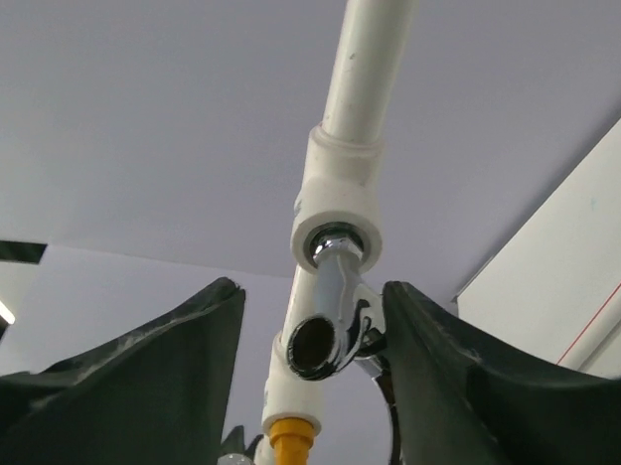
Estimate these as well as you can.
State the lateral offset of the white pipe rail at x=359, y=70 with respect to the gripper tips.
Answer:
1.6 cm right.
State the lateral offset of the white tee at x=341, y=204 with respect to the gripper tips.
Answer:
1.0 cm right.
